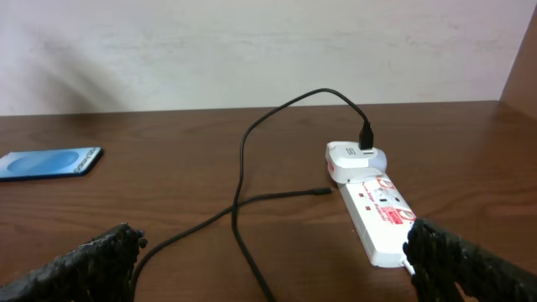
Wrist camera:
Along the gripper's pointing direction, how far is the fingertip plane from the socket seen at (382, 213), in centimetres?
17.0 centimeters
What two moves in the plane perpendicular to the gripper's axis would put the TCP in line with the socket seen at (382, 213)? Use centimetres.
right: 12.6 centimeters, down: 11.5 centimeters
